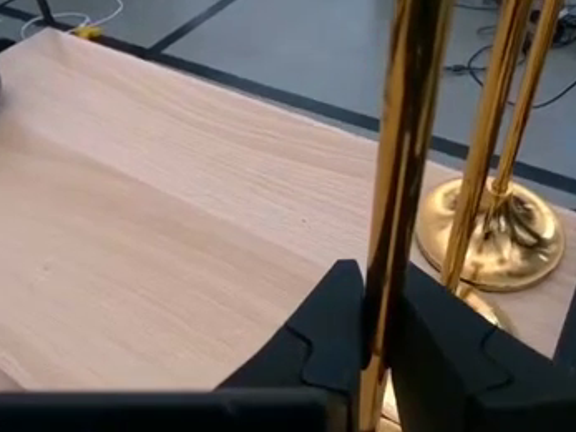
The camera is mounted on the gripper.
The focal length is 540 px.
Is point <302, 34> less than 1.3 m from the camera?
[A] Yes
[B] No
B

More than 2 m between the camera and point <226, 15>?
[A] No
[B] Yes
B

Compare point <190, 30> with point <527, 157>: which one is closer to the camera?
[A] point <190, 30>
[B] point <527, 157>
B

At what distance from the camera does point <105, 211> appear?
[A] 0.39 m
[B] 0.28 m
B

Determine whether point <155, 382> is located at a distance greater than 0.5 m from the camera.
[A] No
[B] Yes
A

